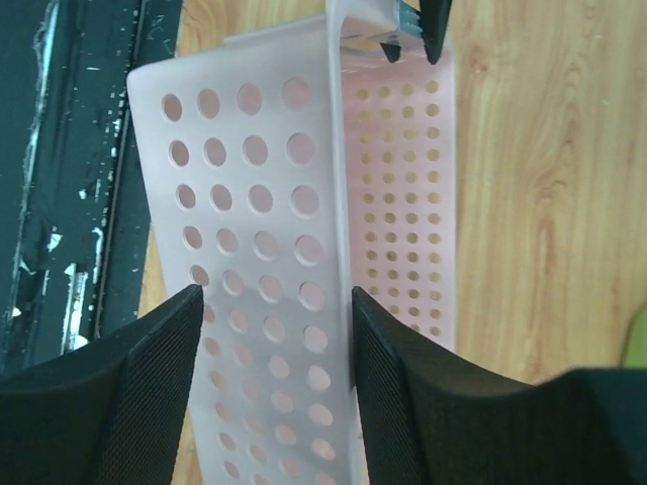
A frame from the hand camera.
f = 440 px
**Question:** How far does the camera sit from point 523,59? Roughly is fine.
**Answer:** Its depth is about 425 mm.

**Question:** From the camera, how far is point 587,37? Roughly is fine.
**Answer:** It's about 440 mm away.

**Question:** Give me the range from the camera to point 216,269. Roughly is fine.
**Answer:** Around 142 mm.

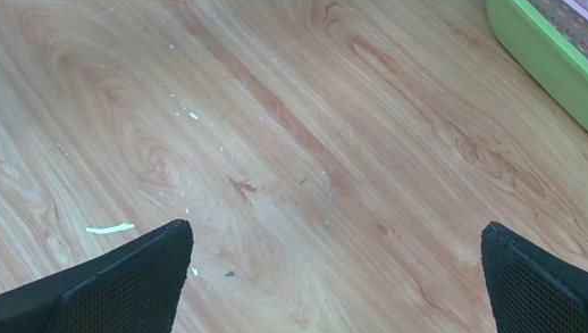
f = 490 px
**Question:** How far does the camera sit from point 374,210? Roughly is fine.
**Answer:** Its depth is about 371 mm.

**Question:** From the camera, how far is point 495,181? Roughly is fine.
**Answer:** It's about 374 mm away.

**Question:** Give me the range from the camera to point 368,311. Roughly is fine.
**Answer:** Around 344 mm.

